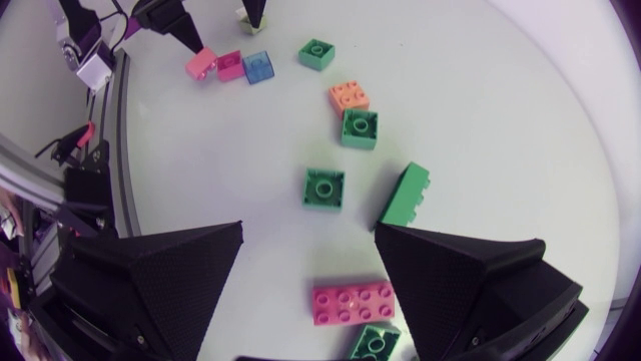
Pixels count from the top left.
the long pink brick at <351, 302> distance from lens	14.8 cm
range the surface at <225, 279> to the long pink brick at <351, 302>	10.2 cm
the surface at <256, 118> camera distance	23.4 cm
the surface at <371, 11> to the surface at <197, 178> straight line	36.0 cm
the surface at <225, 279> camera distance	9.0 cm
